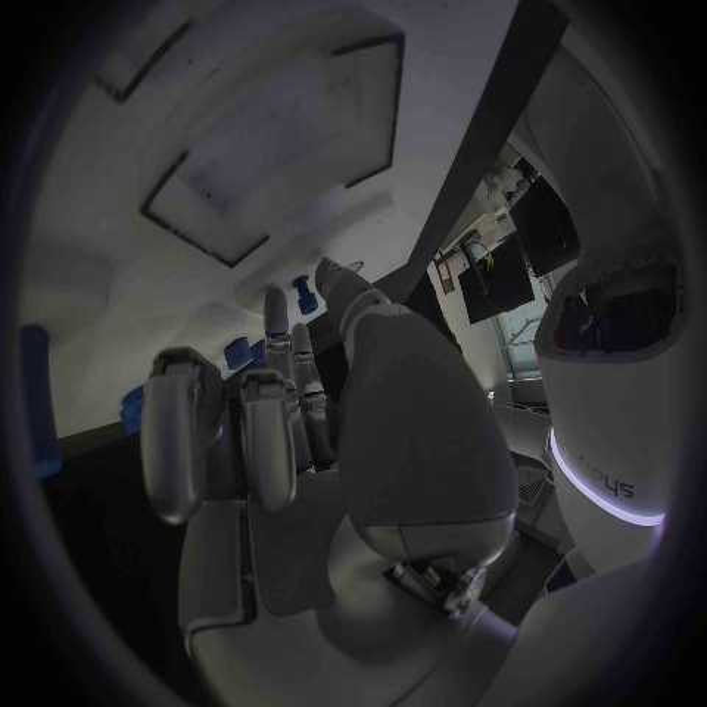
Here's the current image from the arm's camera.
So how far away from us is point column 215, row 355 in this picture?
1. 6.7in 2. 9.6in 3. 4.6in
1. 6.7in
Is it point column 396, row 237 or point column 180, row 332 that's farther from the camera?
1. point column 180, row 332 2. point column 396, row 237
2. point column 396, row 237
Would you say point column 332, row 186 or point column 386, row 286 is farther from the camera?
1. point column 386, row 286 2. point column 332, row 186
1. point column 386, row 286
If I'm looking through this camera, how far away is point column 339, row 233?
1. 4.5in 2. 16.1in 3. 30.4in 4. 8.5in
1. 4.5in
